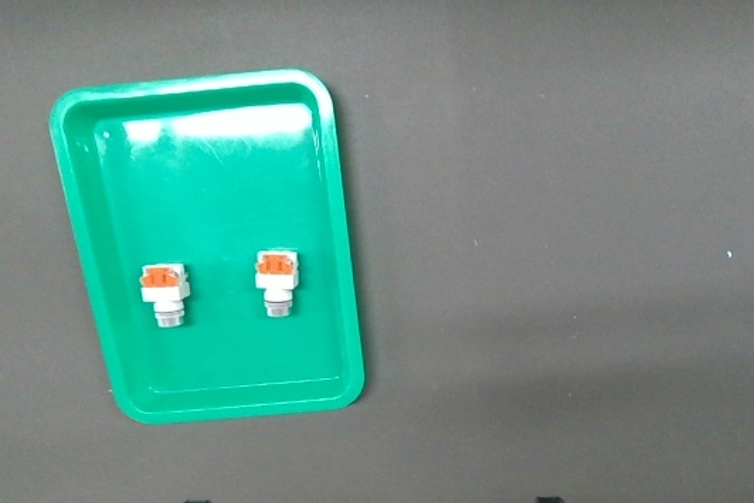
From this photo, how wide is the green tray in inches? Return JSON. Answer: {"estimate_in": 10}
